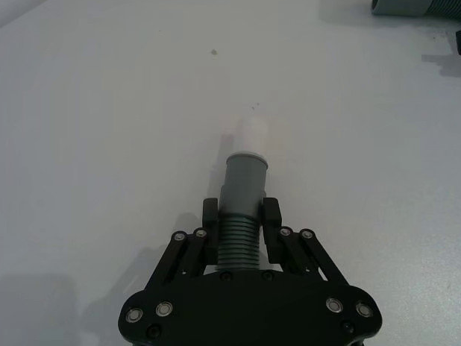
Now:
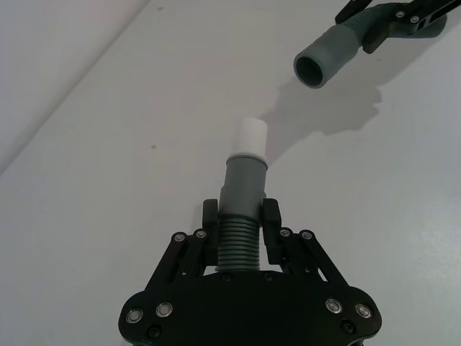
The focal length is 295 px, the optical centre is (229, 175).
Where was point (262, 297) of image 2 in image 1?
on the gripper
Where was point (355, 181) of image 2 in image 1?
out of view
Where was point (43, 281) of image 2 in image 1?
[43, 163]
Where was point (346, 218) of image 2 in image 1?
[449, 229]
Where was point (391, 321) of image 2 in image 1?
out of view
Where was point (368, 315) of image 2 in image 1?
on the gripper
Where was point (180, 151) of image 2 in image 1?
[254, 70]
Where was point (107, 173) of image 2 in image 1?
[156, 64]
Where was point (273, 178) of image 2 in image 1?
[364, 144]
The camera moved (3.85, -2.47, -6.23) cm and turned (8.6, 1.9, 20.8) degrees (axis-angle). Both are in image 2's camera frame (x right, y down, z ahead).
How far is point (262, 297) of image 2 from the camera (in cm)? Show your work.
Match in image 1: it moves with the camera, so can't triangulate
Depth ≈ 10.5 cm
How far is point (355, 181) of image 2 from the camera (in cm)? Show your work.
Match in image 1: out of view, so can't triangulate
Depth ≈ 25.3 cm
